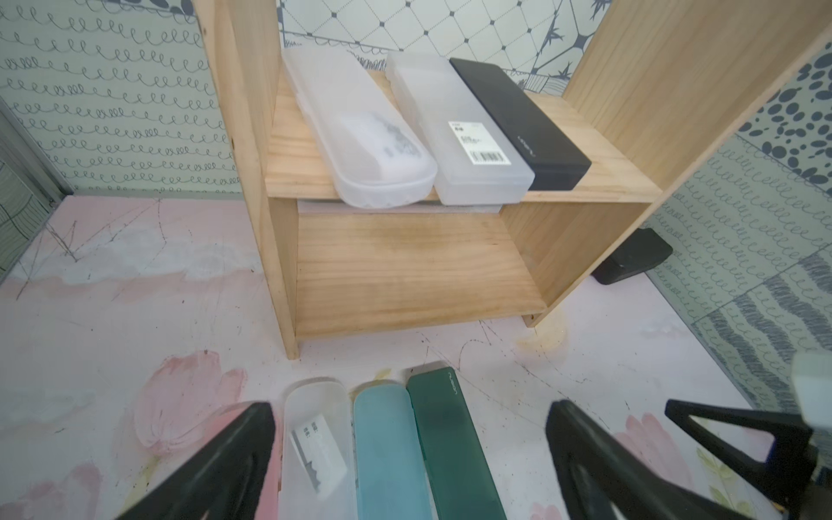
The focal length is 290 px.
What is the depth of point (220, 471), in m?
0.07
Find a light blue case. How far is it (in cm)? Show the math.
Pixel: (394, 492)
Opposite edges: (356, 454), (421, 451)
Size in the image = √((421 − 356)² + (454 − 451)²) = 65 px
Physical size ≈ 7.6 cm
Distance from the camera = focal length × physical size / size in the image = 290 × 7.6 / 65 = 33.9 cm
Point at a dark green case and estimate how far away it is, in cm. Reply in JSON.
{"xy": [466, 497], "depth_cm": 32.3}
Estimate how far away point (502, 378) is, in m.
0.44
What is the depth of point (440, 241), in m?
0.50
